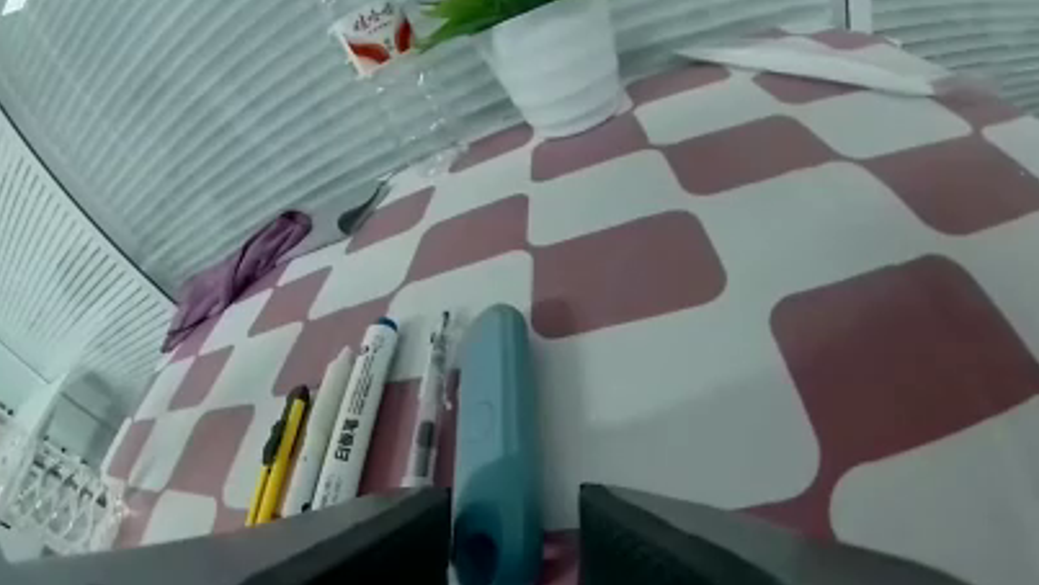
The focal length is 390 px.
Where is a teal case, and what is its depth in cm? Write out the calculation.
Pixel: (488, 426)
Edge pixels: (455, 454), (540, 454)
Size in pixels = 540 - 455 = 85 px
True size ≈ 2.6 cm
Distance from the camera = focal length × true size / size in pixels = 390 × 2.6 / 85 = 11.9 cm
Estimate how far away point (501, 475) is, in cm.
10.7
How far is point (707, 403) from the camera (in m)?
0.115
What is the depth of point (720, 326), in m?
0.131
